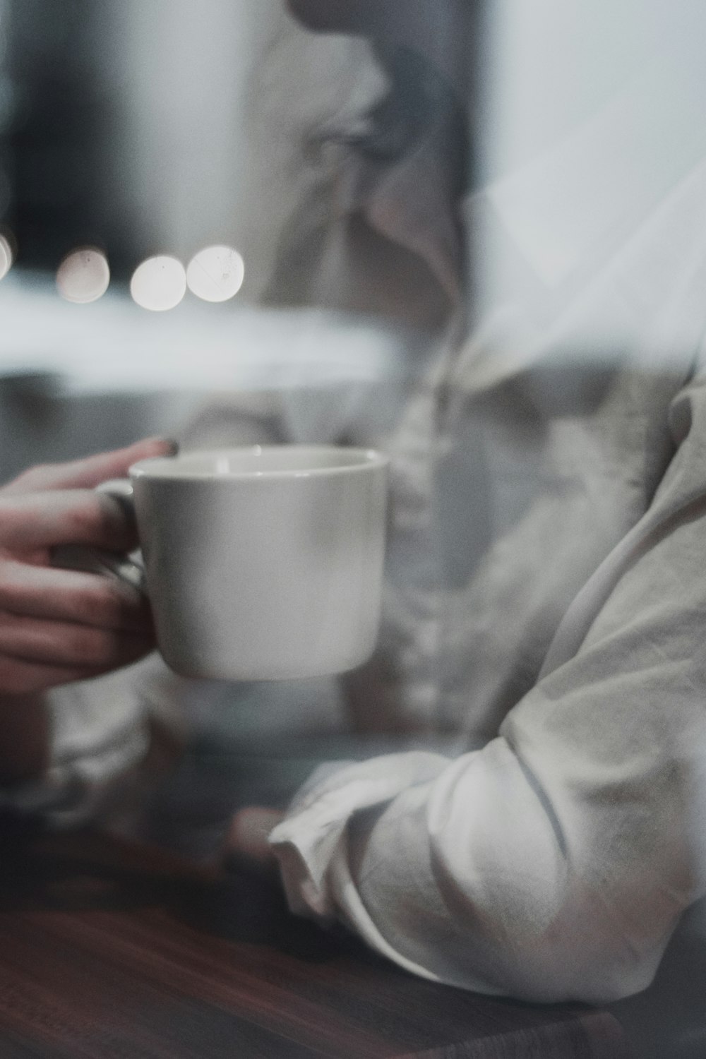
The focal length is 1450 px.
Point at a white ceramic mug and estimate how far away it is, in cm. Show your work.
Position in the image: (262, 557)
Endpoints: (140, 542), (381, 570)
Size in the image = sqrt((381 - 140)^2 + (570 - 542)^2) = 243 px
Real size ≈ 8.2 cm
Distance = focal length * real size / size in the image = 1450 * 8.2 / 243 = 48.9 cm
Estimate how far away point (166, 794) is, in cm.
59.1
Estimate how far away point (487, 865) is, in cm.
45.8
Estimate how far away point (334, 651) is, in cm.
49.8
